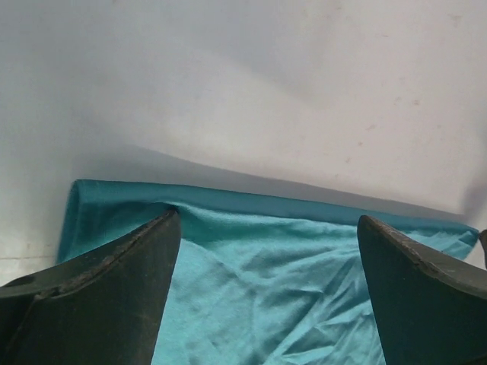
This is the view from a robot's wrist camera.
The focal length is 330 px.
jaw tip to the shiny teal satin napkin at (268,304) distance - 0.111m.
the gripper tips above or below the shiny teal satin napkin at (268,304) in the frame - Above.
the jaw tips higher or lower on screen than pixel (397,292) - Higher.
